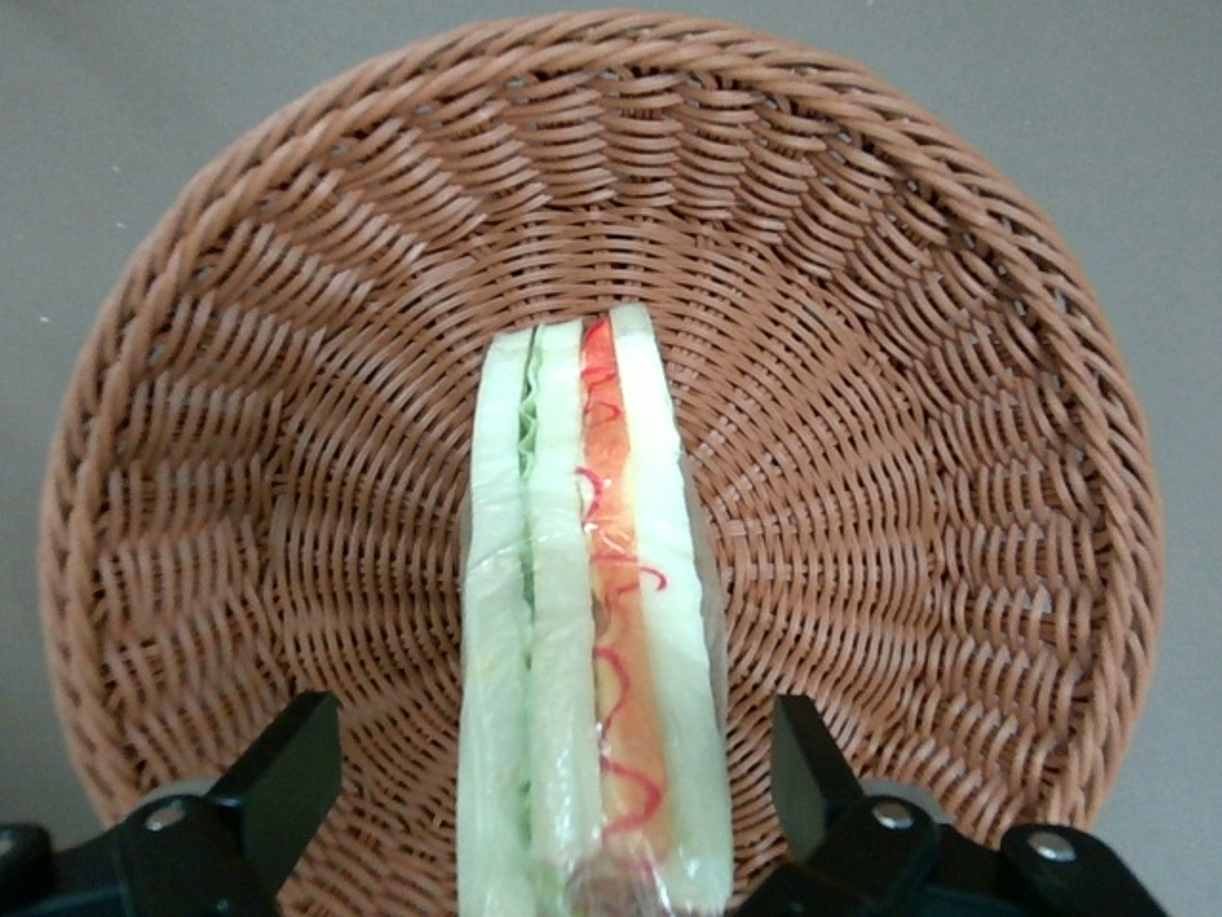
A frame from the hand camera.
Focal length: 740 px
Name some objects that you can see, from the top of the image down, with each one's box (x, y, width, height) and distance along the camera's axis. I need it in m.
brown wicker basket: [40, 13, 1121, 902]; 0.235 m
wrapped sandwich: [458, 306, 275, 611]; 0.129 m

